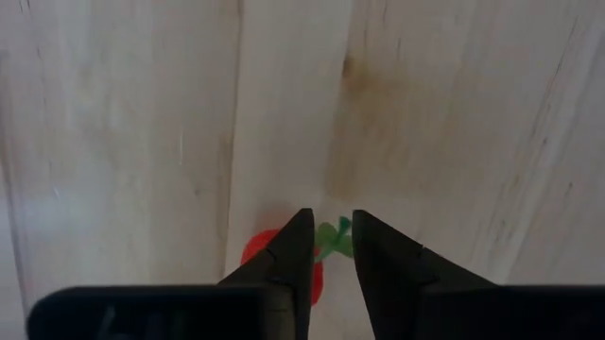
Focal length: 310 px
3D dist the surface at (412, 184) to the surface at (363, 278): 6.5 cm
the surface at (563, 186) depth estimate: 13.2 cm
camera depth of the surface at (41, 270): 19.3 cm
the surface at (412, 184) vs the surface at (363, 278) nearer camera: the surface at (363, 278)
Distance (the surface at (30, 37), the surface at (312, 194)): 16.1 cm
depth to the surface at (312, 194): 15.0 cm
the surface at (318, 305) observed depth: 16.7 cm
